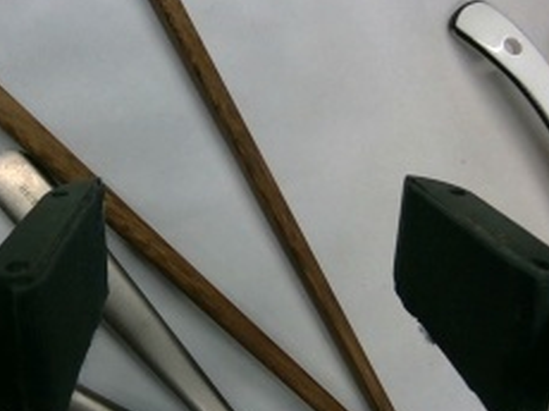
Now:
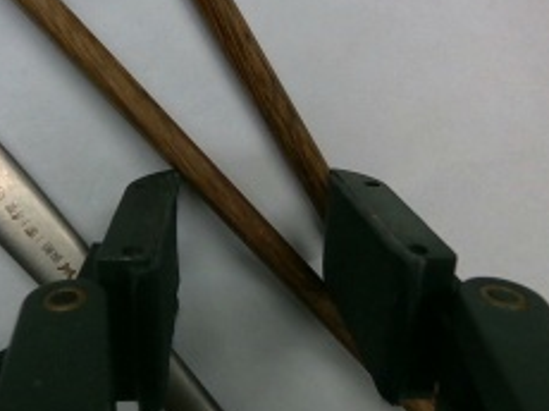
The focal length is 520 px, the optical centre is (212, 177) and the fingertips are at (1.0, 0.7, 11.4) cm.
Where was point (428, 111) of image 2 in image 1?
[367, 158]
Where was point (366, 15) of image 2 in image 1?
[324, 83]
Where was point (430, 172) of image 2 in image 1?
[369, 206]
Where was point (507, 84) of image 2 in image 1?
[421, 141]
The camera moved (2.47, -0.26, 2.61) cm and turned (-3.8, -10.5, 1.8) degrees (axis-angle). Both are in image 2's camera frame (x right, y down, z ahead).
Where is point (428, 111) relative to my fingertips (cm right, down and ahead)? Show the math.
In image 1: (367, 158)
Lens distortion: small
Corrected for the turn = (367, 158) rotated by (3.8, 10.5, -1.8) degrees = (478, 114)
Parallax in x = 478 - 428 = 50 px
Pixels from centre = 478 - 212 = 266 px
Depth = (focal length * move right - pixels from centre * move ahead) / parallax = (520 * 2.47 - 266 * 2.61) / 50 = (1284.4 - 694.26) / 50 = 590.14 / 50 = 11.8 cm
Right of the camera = (x - centre x) * depth / focal length = (428 - 212) * 11.8 / 520 = 4.9 cm
Down from the camera = (y - centre y) * depth / focal length = (111 - 177) * 11.8 / 520 = -1.5 cm
Offset = (right, down, depth) - fingertips = (4.9, -1.5, 11.8) - (1.0, 0.7, 11.4) = (3.9, -2.2, 0.4) cm
Would the fingertips close on that exact spot? no
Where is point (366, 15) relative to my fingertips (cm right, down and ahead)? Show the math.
In image 1: (324, 83)
Lens distortion: small
Corrected for the turn = (324, 83) rotated by (3.8, 10.5, -1.8) degrees = (428, 35)
Parallax in x = 428 - 366 = 62 px
Pixels from centre = 428 - 212 = 216 px
Depth = (focal length * move right - pixels from centre * move ahead) / parallax = (520 * 2.47 - 216 * 2.61) / 62 = (1284.4 - 563.76) / 62 = 720.64 / 62 = 11.6 cm
Right of the camera = (x - centre x) * depth / focal length = (366 - 212) * 11.6 / 520 = 3.4 cm
Down from the camera = (y - centre y) * depth / focal length = (15 - 177) * 11.6 / 520 = -3.6 cm
Offset = (right, down, depth) - fingertips = (3.4, -3.6, 11.6) - (1.0, 0.7, 11.4) = (2.4, -4.3, 0.2) cm
Would the fingertips close on that exact spot? no
